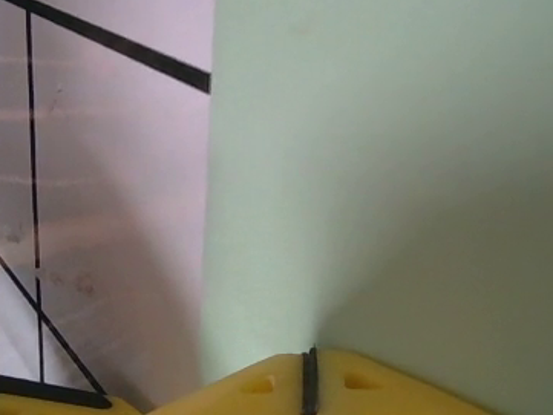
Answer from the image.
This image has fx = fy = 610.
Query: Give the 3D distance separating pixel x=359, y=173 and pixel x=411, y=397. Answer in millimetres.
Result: Close to 30 millimetres.
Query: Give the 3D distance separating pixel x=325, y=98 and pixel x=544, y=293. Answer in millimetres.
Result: Close to 39 millimetres.
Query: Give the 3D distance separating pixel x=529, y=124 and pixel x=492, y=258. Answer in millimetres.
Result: Close to 17 millimetres.
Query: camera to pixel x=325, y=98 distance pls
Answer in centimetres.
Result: Around 8.6 centimetres.
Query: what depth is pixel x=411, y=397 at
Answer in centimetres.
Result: I'd say 7.6 centimetres.
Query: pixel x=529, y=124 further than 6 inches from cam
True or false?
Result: False.
